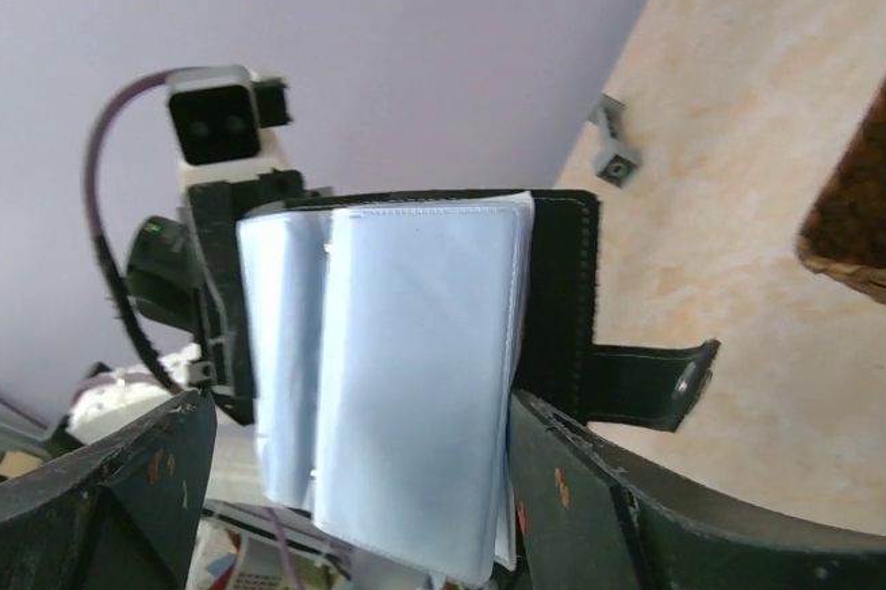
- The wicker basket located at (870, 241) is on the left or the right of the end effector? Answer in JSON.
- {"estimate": "right"}
